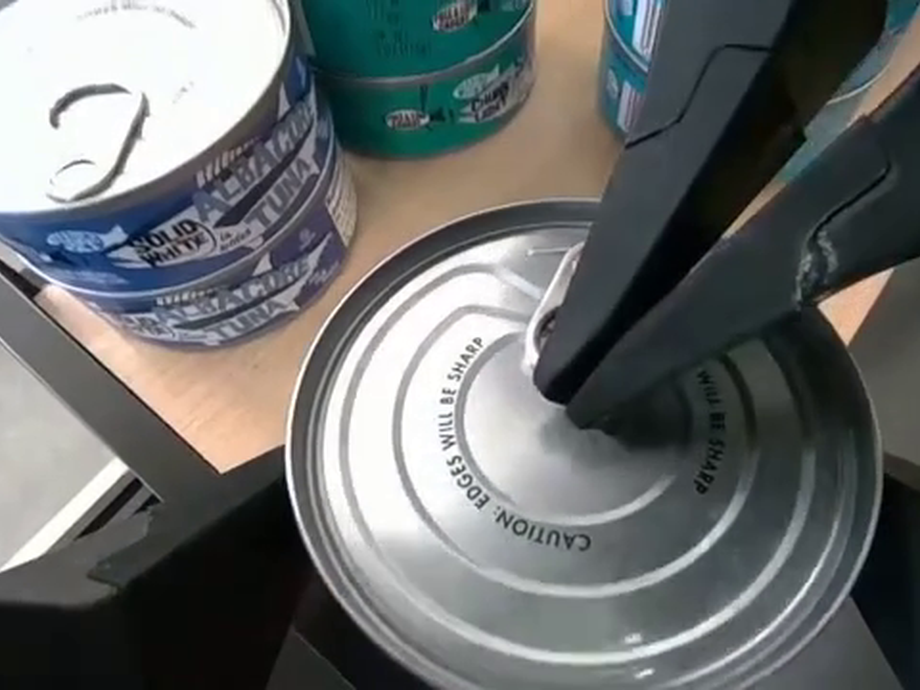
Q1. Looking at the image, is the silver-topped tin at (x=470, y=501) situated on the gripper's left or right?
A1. Left.

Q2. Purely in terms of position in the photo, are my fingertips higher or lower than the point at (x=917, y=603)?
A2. Higher.

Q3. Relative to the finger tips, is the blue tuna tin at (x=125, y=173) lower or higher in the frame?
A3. Higher.

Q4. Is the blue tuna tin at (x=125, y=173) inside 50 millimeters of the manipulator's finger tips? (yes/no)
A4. No.

